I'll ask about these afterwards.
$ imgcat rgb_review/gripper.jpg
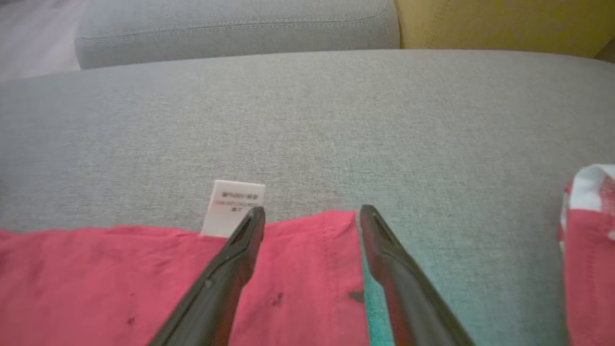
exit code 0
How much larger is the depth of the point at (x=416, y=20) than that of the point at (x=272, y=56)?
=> 117 mm.
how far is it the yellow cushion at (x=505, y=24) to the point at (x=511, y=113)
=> 226 mm.
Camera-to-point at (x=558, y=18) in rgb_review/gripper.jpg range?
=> 295 mm.
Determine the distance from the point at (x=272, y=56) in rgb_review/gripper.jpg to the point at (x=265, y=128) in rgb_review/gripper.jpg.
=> 103 mm.
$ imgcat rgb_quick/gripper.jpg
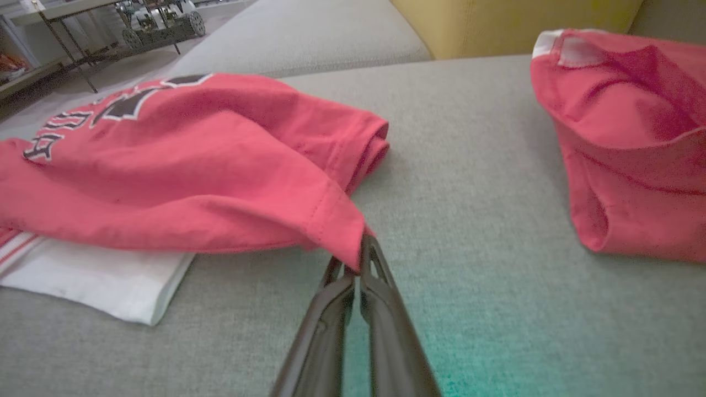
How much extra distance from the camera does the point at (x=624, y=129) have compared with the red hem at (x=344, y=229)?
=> 30 mm.
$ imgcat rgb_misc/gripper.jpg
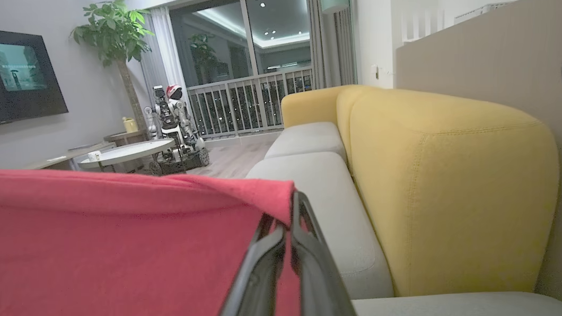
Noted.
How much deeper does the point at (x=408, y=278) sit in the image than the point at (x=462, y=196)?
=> 96 mm.
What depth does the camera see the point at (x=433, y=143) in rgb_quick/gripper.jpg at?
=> 195 mm.
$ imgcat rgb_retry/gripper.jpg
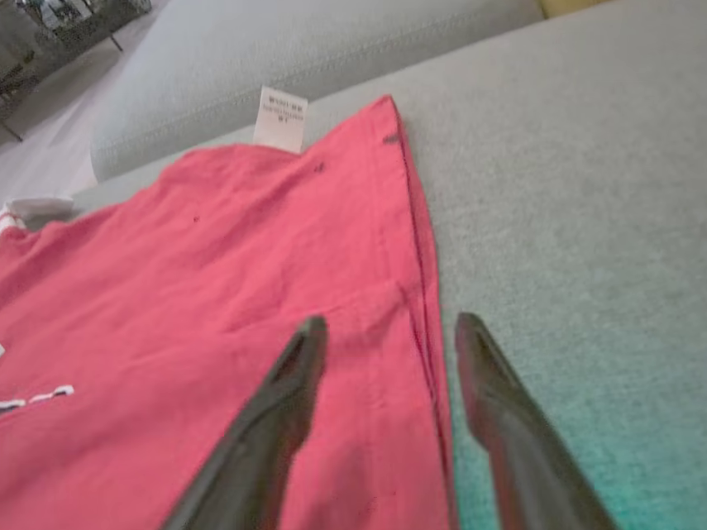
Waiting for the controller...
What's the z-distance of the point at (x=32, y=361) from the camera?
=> 201 mm.
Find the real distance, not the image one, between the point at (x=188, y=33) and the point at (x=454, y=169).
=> 528 mm.
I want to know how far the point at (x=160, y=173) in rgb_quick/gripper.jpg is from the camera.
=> 135 mm.
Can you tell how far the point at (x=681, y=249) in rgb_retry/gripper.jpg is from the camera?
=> 125 mm.
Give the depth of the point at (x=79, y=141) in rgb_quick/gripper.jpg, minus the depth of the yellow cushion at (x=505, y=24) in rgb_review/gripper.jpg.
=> -160 mm.
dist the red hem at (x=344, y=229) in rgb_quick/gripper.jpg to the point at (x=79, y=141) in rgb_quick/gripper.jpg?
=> 170 mm.
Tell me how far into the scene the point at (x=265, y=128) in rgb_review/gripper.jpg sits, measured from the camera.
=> 185 mm.
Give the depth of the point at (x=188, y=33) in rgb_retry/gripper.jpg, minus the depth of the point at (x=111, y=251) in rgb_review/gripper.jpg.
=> 427 mm.
